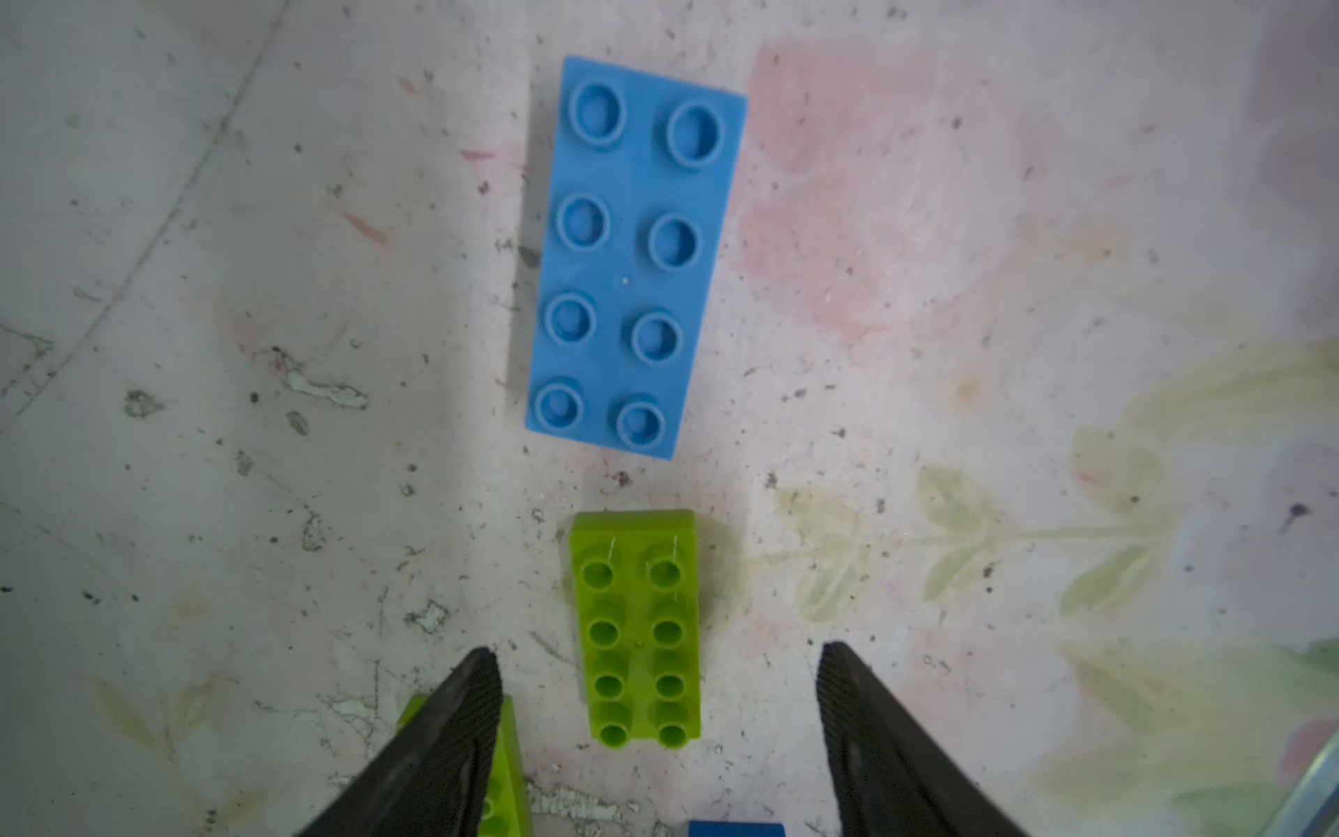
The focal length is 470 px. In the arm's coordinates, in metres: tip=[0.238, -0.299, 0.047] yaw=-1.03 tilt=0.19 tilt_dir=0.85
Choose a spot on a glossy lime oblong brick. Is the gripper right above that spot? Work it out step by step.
Glossy lime oblong brick: pixel (637, 630)
Going straight down, the gripper lands at: (665, 599)
Gap right in the picture ≈ -0.008 m
Gap up in the picture ≈ -0.011 m
Picture right, in the arm's axes = (cos(yaw), sin(yaw)) = (cos(-1.03), sin(-1.03)) = (0.515, -0.857)
Picture up, in the arm's axes = (-sin(yaw), cos(yaw)) = (0.857, 0.515)
Move = gap right × picture right + gap up × picture up = -0.008 × (0.515, -0.857) + (-0.011) × (0.857, 0.515) = (-0.014, 0.001) m
Goal = tip + move = (0.238, -0.299) + (-0.014, 0.001) = (0.224, -0.298) m
Distance to move = √((-0.014)² + 0.001²) = 0.014 m
Lined up (within 0.02 m)? 0.014 < 0.02, so yes
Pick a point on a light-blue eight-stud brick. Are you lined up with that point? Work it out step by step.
Light-blue eight-stud brick: pixel (633, 253)
Going straight down, the gripper lands at: (665, 599)
Gap right in the picture ≈ -0.006 m
Gap up in the picture ≈ 0.076 m
Picture right, in the arm's axes = (cos(yaw), sin(yaw)) = (cos(-1.03), sin(-1.03)) = (0.515, -0.857)
Picture up, in the arm's axes = (-sin(yaw), cos(yaw)) = (0.857, 0.515)
Move = gap right × picture right + gap up × picture up = -0.006 × (0.515, -0.857) + 0.076 × (0.857, 0.515) = (0.062, 0.044) m
Goal = tip + move = (0.238, -0.299) + (0.062, 0.044) = (0.300, -0.255) m
Distance to move = √(0.062² + 0.044²) = 0.076 m
Lined up (within 0.02 m)? 0.076 ≥ 0.02, so no
